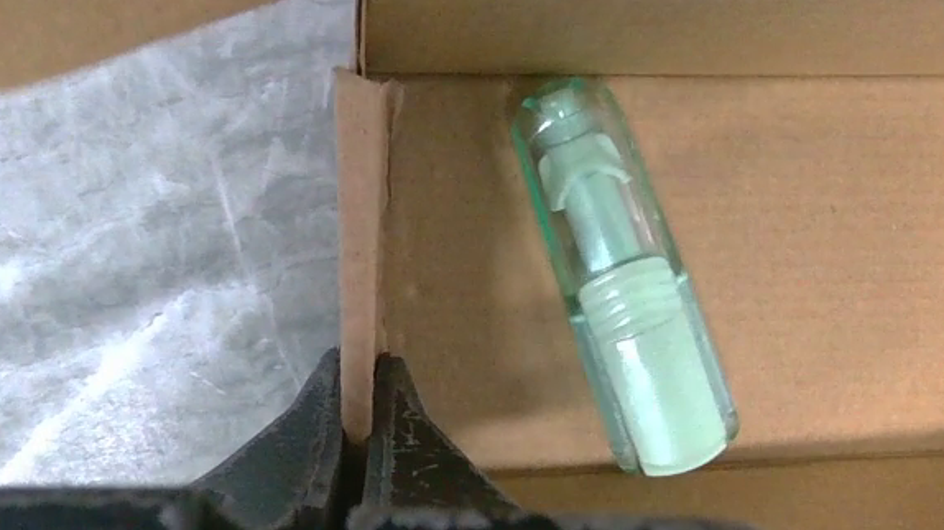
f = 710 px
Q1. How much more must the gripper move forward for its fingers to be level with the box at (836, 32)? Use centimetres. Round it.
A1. 3 cm

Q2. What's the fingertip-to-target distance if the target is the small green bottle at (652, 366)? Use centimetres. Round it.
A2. 6 cm

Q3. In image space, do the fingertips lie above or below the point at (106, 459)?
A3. Above

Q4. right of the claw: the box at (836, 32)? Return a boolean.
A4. True

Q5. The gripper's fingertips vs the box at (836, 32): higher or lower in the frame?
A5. Lower

